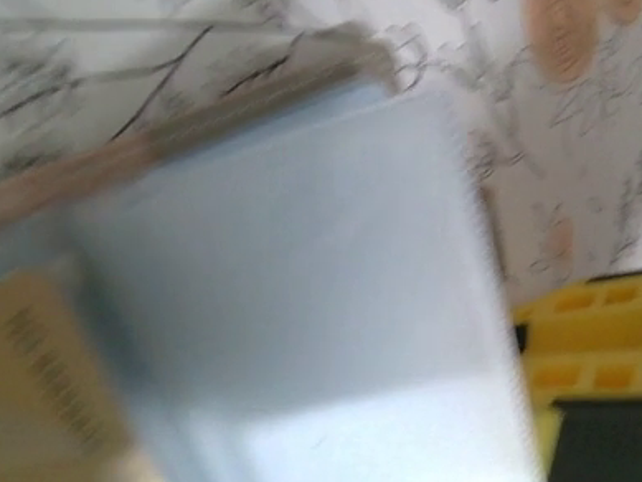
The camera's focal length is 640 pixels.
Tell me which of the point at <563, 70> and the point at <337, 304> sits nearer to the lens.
point at <337, 304>
